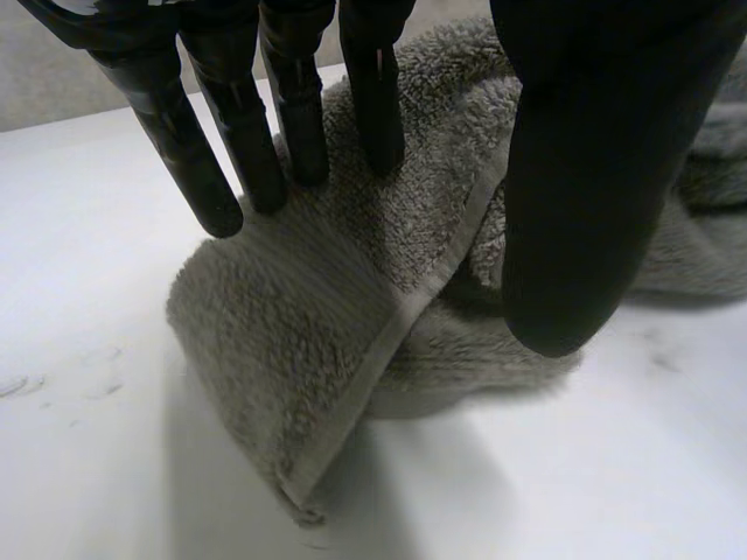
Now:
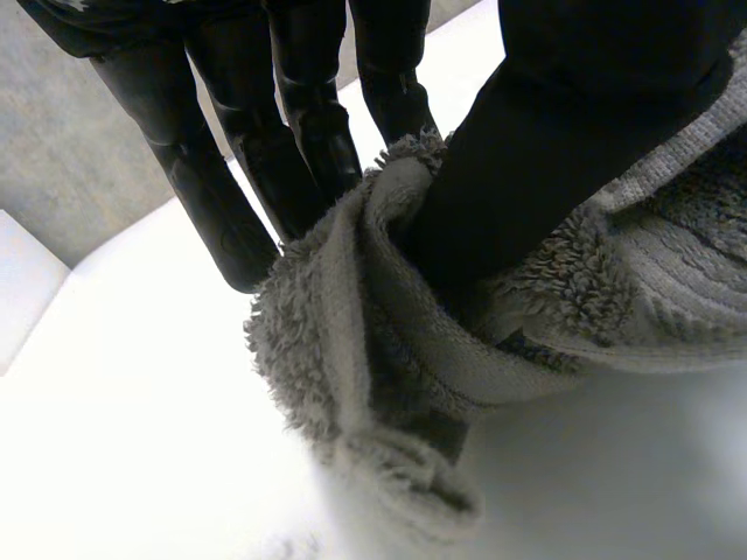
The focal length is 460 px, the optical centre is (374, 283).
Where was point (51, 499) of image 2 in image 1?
out of view
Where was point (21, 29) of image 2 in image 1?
out of view
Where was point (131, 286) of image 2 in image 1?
out of view
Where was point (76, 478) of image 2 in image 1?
out of view
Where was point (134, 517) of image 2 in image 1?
out of view
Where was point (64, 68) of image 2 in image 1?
out of view
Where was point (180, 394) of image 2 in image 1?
out of view
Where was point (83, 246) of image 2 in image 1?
out of view
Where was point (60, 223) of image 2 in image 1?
out of view
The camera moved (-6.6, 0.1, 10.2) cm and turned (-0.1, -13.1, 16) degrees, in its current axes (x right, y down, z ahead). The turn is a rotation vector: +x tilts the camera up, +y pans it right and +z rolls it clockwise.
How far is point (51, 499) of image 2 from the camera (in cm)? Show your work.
In image 1: out of view, so can't triangulate
Depth ~ 22.0 cm
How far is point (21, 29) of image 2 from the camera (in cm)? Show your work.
In image 1: out of view, so can't triangulate
Depth ~ 49.9 cm
